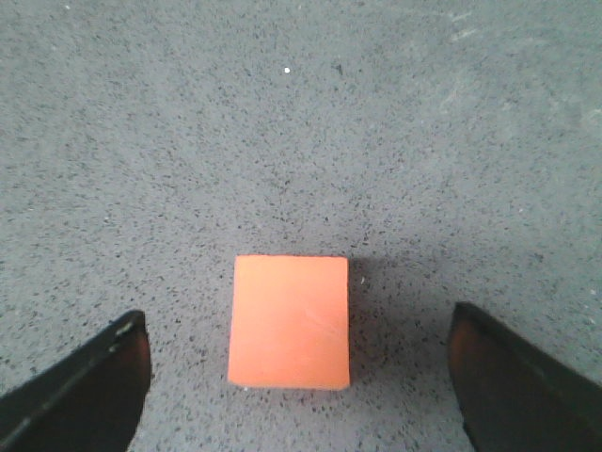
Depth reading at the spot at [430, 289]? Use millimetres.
302mm.

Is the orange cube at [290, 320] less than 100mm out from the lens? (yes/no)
No.

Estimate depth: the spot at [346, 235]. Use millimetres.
317mm.

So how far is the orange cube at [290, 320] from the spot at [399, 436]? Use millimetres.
102mm.

